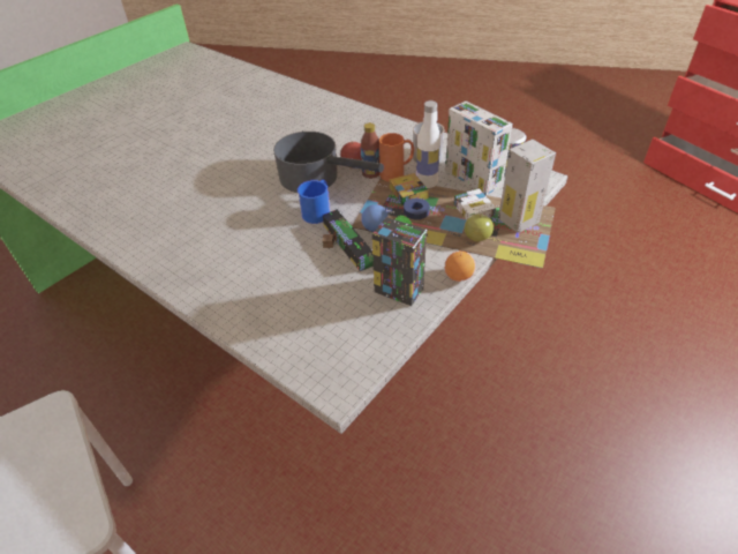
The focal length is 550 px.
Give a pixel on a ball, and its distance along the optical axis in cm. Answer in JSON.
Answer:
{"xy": [373, 217], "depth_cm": 133.6}

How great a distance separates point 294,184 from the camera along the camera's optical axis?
58.80 inches

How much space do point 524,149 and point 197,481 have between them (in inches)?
51.61

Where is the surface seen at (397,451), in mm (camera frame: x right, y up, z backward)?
(87, -537, -1700)

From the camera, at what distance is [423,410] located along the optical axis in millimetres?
1800

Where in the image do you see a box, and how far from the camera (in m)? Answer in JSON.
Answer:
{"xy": [408, 188], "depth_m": 1.460}

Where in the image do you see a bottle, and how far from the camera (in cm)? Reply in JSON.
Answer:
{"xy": [428, 148], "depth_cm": 142.0}

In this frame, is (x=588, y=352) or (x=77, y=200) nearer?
(x=77, y=200)

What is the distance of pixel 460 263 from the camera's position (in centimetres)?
121.1

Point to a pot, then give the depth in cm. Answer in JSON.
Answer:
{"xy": [311, 151], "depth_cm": 160.4}

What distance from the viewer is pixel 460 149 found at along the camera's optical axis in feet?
4.82

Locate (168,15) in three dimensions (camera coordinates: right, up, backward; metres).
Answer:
(-0.789, 1.030, -2.179)

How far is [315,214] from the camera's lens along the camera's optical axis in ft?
4.58

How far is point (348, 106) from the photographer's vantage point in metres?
1.85

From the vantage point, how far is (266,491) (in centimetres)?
162.6

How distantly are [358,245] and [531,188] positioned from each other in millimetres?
421

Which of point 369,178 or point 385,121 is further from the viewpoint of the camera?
point 385,121

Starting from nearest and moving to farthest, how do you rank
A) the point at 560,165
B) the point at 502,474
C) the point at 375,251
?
the point at 375,251 < the point at 502,474 < the point at 560,165

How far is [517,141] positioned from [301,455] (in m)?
1.11

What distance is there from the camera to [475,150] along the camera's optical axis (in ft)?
4.68

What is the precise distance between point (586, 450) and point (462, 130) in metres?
1.03
